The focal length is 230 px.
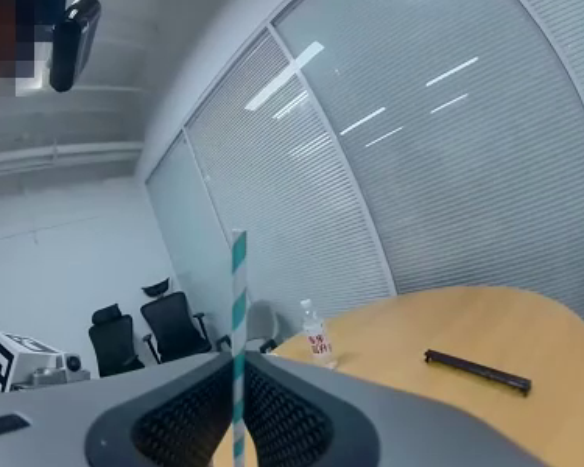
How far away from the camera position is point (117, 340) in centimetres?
177.1

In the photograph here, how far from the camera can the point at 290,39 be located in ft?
3.770

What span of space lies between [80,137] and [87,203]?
2.766ft

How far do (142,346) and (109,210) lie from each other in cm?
162.2

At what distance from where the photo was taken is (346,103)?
1107 millimetres

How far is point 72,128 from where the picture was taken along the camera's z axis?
1.891 metres

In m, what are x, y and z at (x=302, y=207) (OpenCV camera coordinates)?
(0.066, -0.152, 1.397)

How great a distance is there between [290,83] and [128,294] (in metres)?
2.550

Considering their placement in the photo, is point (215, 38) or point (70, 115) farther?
point (70, 115)

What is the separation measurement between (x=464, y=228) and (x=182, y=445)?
3.963 feet

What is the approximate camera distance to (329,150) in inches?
48.16

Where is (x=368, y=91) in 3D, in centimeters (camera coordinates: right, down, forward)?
(38.3, -67.3, 103.5)

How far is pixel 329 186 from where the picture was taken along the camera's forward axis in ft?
4.183

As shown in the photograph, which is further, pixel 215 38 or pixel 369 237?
pixel 215 38

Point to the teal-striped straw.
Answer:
(237, 358)

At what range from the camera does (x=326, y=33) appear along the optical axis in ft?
3.417

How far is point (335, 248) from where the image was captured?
4.399 feet

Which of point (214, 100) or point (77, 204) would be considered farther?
point (77, 204)
